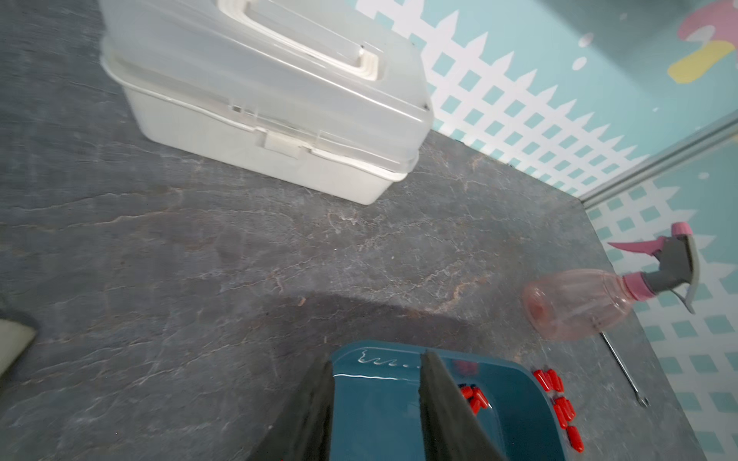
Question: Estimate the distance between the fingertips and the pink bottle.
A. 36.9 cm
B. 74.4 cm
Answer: A.

